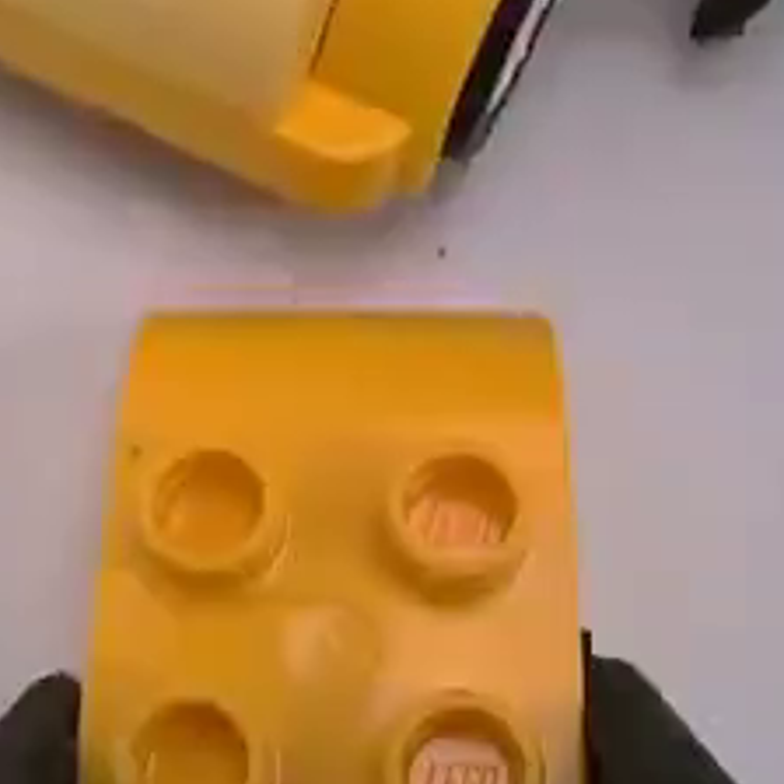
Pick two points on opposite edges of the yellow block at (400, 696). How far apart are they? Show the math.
Physical span ≈ 3.1 cm
Edges: (85, 696), (579, 696)
Span in the image = 579 − 85 = 494 px
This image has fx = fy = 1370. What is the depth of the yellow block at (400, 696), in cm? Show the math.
Distance = focal length × physical span / span in the image = 1370 × 3.1 / 494 = 8.6 cm
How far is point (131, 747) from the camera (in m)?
0.083
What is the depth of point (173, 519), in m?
0.093
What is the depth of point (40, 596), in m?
0.110
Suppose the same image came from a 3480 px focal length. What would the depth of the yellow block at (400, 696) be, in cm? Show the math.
Distance = focal length × physical span / span in the image = 3480 × 3.1 / 494 = 21.8 cm
